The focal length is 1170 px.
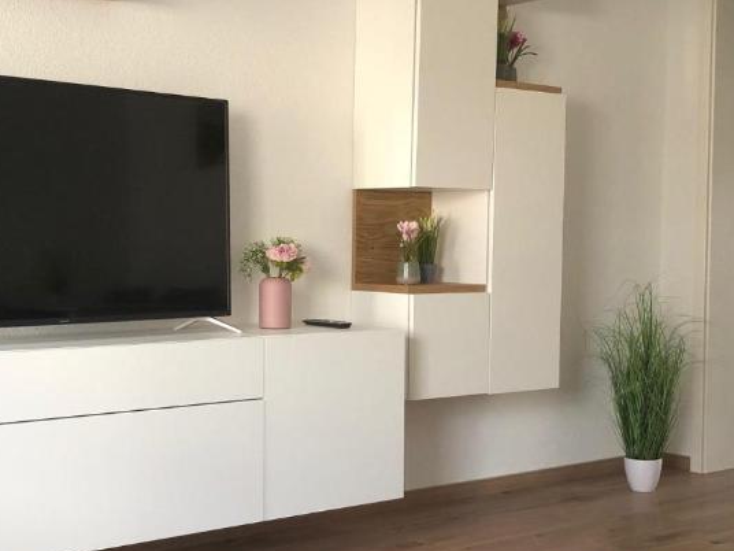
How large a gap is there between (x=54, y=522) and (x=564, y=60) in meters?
2.87

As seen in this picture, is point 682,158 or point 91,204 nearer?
point 91,204

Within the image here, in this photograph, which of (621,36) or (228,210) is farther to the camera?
(621,36)

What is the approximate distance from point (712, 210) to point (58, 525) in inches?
126

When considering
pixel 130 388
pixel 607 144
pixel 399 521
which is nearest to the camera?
pixel 130 388

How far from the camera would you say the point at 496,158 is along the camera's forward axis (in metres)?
4.18

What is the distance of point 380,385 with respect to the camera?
3.77 m

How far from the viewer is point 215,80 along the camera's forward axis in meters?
3.78

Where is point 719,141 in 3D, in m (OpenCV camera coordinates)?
(1.50, -0.57, 5.08)

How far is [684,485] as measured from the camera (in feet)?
16.0

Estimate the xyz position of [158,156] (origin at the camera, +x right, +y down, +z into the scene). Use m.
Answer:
(-0.62, -0.35, 3.46)

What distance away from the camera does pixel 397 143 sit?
4005 mm

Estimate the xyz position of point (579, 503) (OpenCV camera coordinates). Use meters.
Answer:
(0.81, 0.87, 4.50)

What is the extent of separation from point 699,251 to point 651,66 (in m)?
0.83

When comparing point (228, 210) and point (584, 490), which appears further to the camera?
point (584, 490)

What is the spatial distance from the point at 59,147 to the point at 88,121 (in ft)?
0.41

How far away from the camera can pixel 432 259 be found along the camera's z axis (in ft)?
13.8

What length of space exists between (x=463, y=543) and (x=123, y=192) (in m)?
1.60

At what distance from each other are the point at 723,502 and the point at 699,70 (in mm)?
1828

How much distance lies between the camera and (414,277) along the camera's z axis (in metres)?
4.13

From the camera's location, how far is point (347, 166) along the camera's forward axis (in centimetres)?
416

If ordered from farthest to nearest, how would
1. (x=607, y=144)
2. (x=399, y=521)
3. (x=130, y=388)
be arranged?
(x=607, y=144), (x=399, y=521), (x=130, y=388)

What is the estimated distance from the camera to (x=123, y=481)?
313 centimetres
